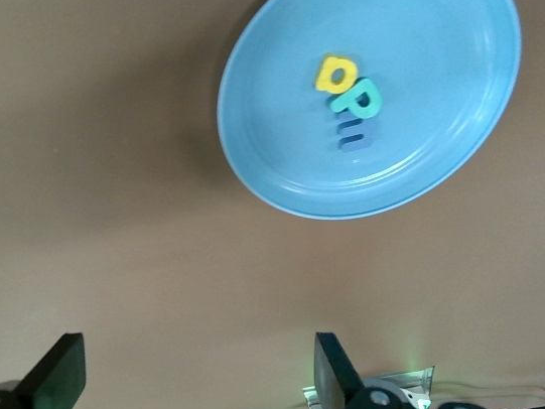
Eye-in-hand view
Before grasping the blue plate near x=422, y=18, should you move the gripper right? yes
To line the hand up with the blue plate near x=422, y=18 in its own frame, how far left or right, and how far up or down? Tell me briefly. Shift 0.133 meters to the right and 0.164 meters up.
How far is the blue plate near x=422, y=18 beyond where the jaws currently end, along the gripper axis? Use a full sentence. The blue plate near x=422, y=18 lies ahead of the gripper tips, along the gripper axis, by 0.091 meters.
